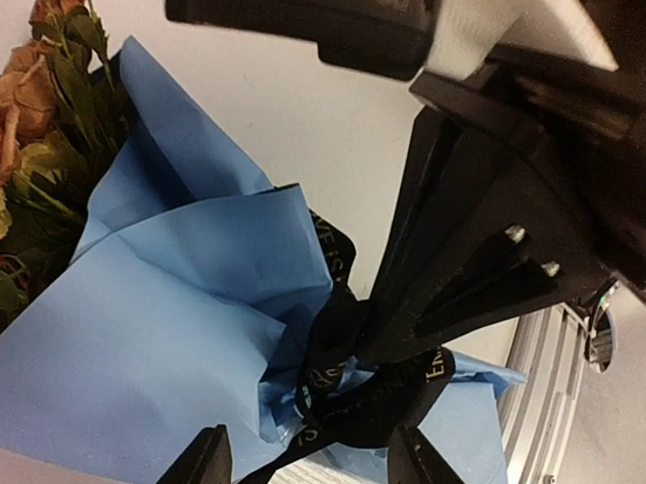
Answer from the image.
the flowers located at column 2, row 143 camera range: 15.3cm.
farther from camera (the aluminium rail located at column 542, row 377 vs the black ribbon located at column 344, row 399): The aluminium rail.
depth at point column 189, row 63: 30.3cm.
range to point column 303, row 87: 34.4cm.
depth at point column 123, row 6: 30.2cm.
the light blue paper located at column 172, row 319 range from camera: 14.0cm.
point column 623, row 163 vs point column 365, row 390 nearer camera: Point column 623, row 163.
